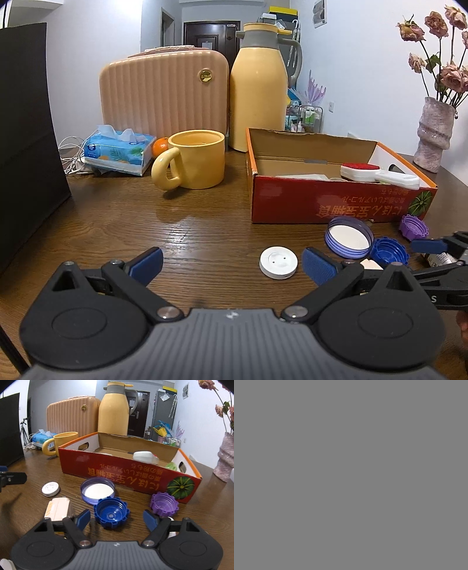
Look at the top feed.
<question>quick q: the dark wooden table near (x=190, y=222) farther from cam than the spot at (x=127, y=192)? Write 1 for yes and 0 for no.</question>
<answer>0</answer>
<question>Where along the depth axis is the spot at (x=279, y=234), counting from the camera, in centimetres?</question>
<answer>26.8 cm.</answer>
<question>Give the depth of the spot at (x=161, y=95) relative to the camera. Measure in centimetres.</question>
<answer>42.2 cm.</answer>
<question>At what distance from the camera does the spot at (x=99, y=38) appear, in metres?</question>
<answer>1.822 m.</answer>
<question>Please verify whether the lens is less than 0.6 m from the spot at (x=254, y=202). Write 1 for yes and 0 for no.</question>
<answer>1</answer>
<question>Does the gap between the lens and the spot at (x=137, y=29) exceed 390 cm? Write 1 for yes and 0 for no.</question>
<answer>0</answer>
